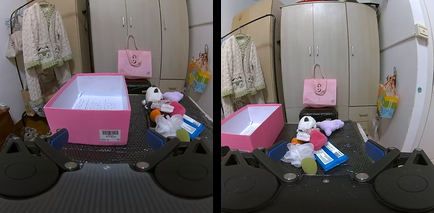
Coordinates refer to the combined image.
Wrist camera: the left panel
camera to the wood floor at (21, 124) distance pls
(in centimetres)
133.7
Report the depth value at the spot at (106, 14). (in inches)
36.5
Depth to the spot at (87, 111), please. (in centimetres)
25.7
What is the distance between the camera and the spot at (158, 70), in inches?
46.2
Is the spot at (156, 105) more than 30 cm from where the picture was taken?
Yes.
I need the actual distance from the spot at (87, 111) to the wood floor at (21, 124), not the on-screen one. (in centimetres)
156.5
